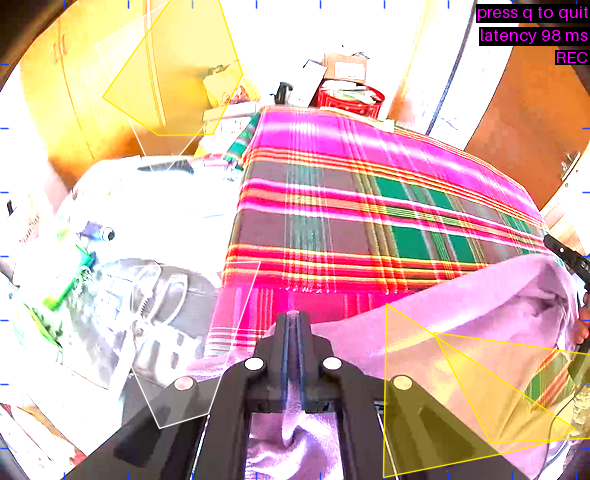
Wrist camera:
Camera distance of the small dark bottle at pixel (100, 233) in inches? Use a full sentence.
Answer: In camera coordinates, the small dark bottle at pixel (100, 233) has a depth of 11.2 inches.
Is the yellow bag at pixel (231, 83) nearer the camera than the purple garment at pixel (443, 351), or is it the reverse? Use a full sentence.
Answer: Between the yellow bag at pixel (231, 83) and the purple garment at pixel (443, 351), the one closer to the camera is the purple garment.
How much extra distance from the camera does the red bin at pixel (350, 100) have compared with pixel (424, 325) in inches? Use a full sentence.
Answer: The red bin at pixel (350, 100) is farther from the camera than pixel (424, 325) by 24.1 inches.
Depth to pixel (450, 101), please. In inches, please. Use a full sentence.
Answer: The camera sees pixel (450, 101) at a depth of 38.5 inches.
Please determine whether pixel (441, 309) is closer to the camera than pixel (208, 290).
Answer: Yes.
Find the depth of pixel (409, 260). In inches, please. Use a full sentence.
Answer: Seen from the camera, pixel (409, 260) lies at a depth of 7.2 inches.
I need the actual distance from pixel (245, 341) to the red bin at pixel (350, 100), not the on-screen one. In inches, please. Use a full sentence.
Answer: As the crow flies, pixel (245, 341) to the red bin at pixel (350, 100) is 37.7 inches.
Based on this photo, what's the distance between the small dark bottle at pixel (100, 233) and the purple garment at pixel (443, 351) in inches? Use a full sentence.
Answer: The small dark bottle at pixel (100, 233) and the purple garment at pixel (443, 351) sit about 18.7 inches from each other.
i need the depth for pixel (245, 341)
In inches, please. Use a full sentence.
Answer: Along the camera's viewing axis, pixel (245, 341) is 5.5 inches out.
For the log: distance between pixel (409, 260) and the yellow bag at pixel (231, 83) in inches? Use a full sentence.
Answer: The direct distance between pixel (409, 260) and the yellow bag at pixel (231, 83) works out to 40.9 inches.
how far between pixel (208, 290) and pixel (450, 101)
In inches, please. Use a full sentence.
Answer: The distance separating pixel (208, 290) and pixel (450, 101) is roughly 70.4 inches.
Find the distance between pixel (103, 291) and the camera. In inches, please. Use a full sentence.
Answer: Pixel (103, 291) appears at a camera distance of 10.0 inches.
